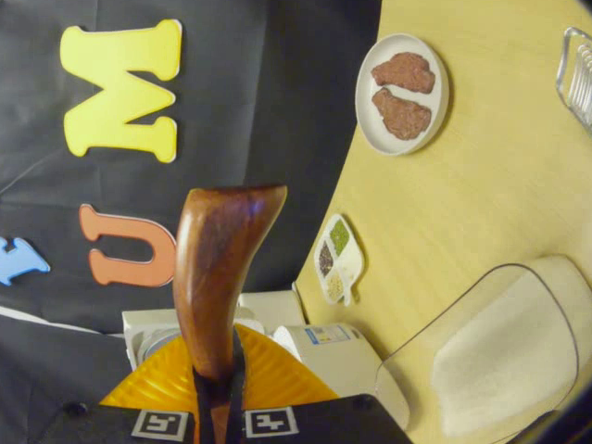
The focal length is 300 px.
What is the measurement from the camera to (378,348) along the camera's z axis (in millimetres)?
471

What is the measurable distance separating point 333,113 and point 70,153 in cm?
62.0

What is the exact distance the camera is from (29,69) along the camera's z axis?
37.5 cm

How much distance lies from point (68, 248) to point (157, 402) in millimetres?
854

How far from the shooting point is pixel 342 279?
24.42 inches

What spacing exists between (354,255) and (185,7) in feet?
2.102

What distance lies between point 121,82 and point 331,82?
0.443m

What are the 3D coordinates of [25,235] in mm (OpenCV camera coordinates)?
(-780, 63, 609)

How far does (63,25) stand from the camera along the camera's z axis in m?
0.343

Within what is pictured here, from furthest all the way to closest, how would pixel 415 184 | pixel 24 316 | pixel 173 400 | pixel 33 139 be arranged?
pixel 24 316 → pixel 33 139 → pixel 415 184 → pixel 173 400

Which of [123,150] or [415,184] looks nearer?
[415,184]

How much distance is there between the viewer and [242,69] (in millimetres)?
513

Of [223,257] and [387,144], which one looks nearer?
[223,257]

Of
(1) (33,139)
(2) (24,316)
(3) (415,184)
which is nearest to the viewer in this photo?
(3) (415,184)

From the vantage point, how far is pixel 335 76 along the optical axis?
0.558 m

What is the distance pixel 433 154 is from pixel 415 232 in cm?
13.0

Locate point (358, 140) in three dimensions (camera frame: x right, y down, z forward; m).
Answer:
(0.137, -0.184, 0.588)

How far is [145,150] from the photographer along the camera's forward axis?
586 millimetres

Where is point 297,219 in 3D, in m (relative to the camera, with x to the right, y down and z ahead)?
(0.005, -0.008, 0.758)

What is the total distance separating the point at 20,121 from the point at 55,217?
31.7 centimetres

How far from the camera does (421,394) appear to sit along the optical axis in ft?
1.100

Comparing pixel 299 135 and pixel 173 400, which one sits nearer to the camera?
pixel 173 400

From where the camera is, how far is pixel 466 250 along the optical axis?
330 millimetres
